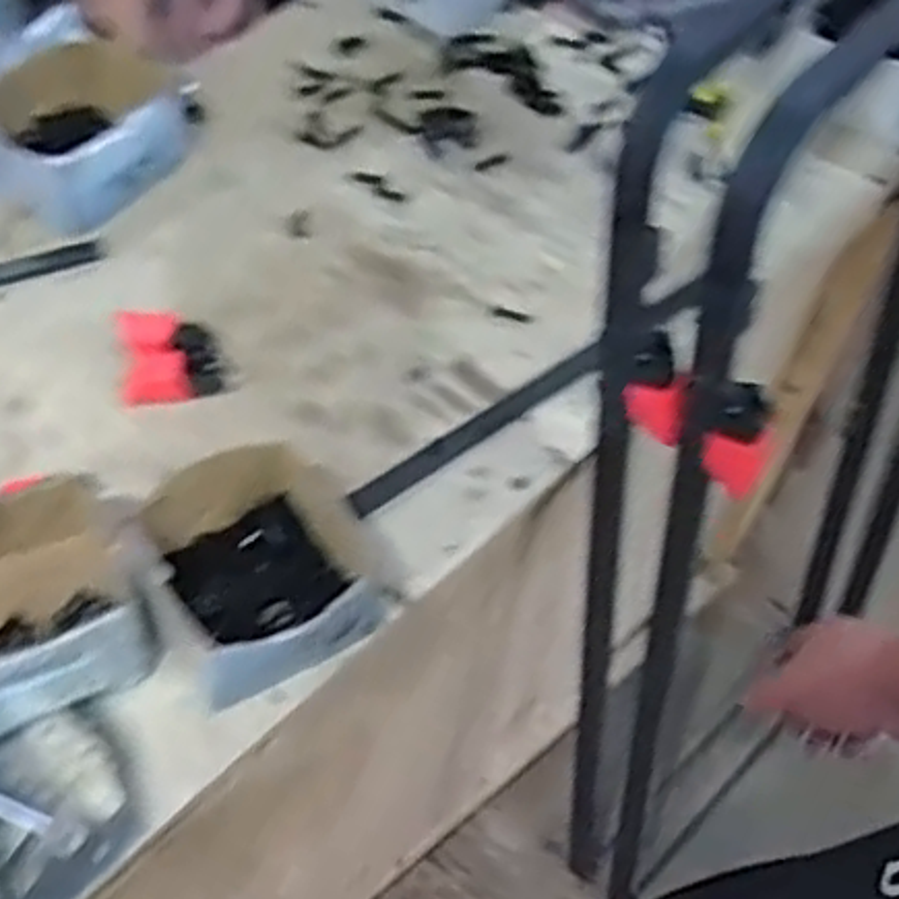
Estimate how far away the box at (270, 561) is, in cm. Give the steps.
Opposite edges: (201, 459), (318, 665)
Real size ~ 17.1 cm
Apparent size = sqrt((318 - 201)**2 + (665 - 459)**2) = 237 px
Focal length ~ 1200 px
Depth = focal length * real size / apparent size = 1200 * 17.1 / 237 = 86.6 cm
